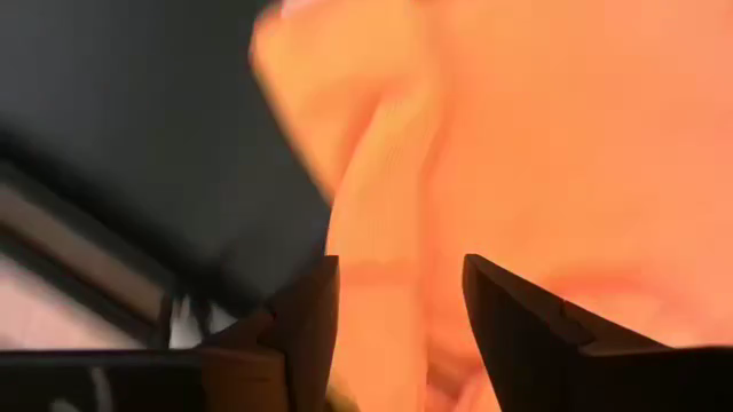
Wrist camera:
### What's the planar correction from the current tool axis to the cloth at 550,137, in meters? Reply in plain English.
To center the cloth at 550,137 on the tool axis, the gripper moves 0.068 m to the right and 0.030 m up.

